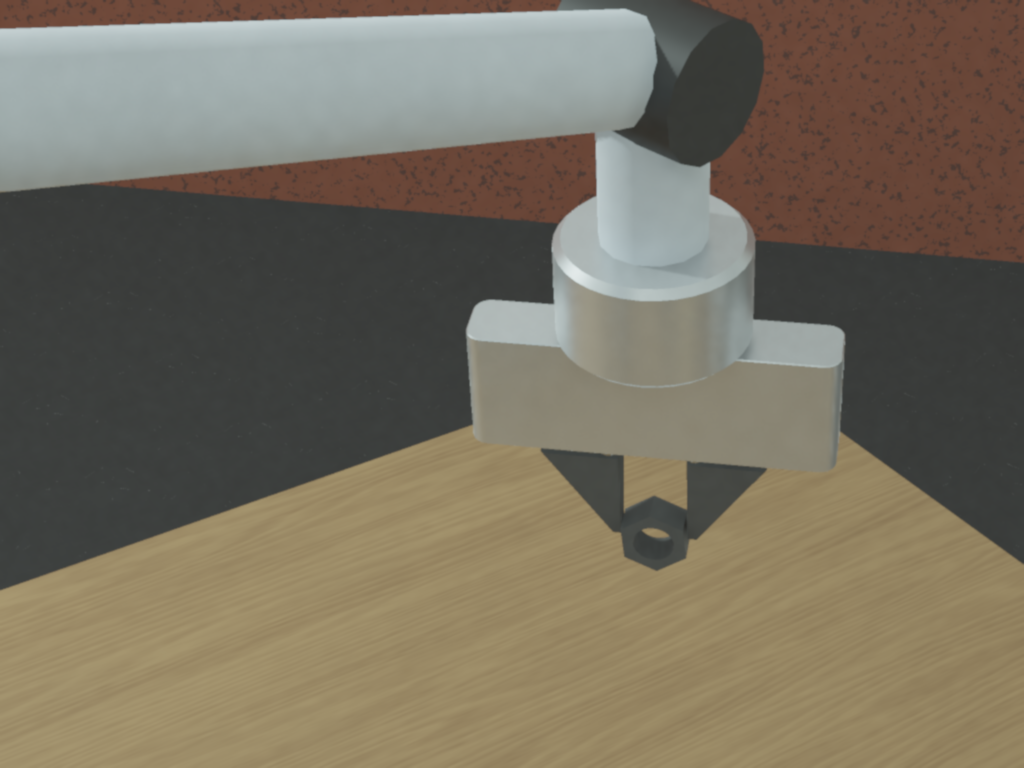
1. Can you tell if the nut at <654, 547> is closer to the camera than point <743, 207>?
Yes
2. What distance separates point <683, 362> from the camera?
Roughly 78.0 centimetres
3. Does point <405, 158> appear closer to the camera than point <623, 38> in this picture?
No
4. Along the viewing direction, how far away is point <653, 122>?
Roughly 72.1 centimetres
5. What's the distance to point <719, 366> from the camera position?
Roughly 79.0 centimetres
